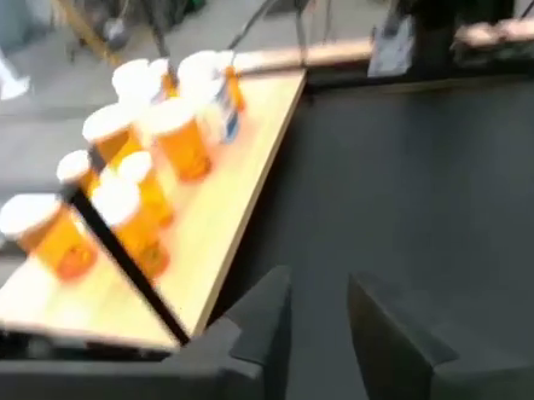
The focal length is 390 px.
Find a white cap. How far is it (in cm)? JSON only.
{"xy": [114, 116], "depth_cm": 38.2}
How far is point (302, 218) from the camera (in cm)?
38.1
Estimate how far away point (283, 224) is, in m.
0.38
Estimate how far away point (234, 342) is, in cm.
6.5
